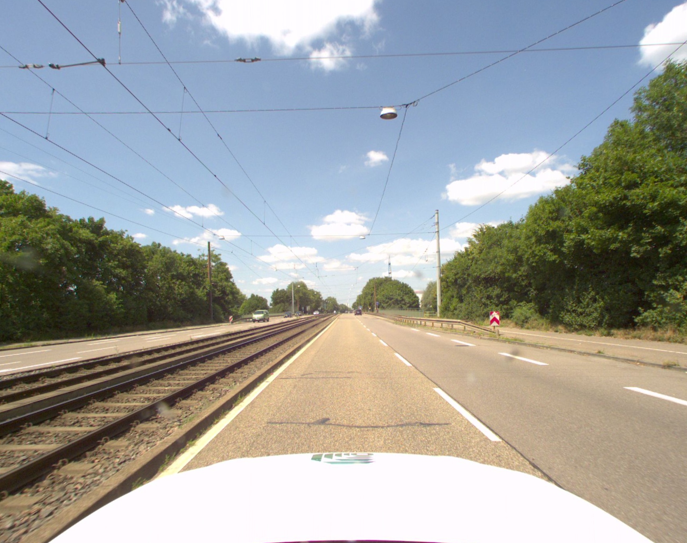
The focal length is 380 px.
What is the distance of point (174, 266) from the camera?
47.7 m

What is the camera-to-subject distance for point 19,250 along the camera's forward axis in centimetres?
2614

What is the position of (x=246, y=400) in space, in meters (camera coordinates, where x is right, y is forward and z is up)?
(-1.63, 6.19, -2.13)

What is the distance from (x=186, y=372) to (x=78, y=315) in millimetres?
27684

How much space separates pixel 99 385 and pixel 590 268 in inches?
771

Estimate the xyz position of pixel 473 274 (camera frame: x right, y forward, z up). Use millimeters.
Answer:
(10256, 30523, -319)

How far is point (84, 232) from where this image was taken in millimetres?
35206

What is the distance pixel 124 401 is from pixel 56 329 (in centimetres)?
2973

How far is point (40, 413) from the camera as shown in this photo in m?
5.29

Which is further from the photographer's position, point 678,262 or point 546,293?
point 546,293

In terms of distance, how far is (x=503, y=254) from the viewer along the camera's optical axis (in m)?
26.5

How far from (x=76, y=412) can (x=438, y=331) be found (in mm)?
22543

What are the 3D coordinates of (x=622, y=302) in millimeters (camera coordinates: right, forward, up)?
(11617, 16095, -1314)

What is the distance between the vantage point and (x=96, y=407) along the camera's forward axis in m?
6.01

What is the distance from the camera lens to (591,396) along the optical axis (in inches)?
249

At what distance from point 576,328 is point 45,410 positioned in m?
20.8

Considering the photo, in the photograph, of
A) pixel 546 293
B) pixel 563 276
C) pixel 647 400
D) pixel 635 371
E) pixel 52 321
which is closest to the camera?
pixel 647 400

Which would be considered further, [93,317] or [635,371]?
[93,317]

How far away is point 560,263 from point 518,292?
765cm

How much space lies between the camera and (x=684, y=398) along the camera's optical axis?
627cm

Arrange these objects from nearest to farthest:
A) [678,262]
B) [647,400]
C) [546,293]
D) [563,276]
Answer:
[647,400]
[678,262]
[563,276]
[546,293]

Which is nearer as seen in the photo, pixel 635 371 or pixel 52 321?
pixel 635 371

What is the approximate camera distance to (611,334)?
1644 cm
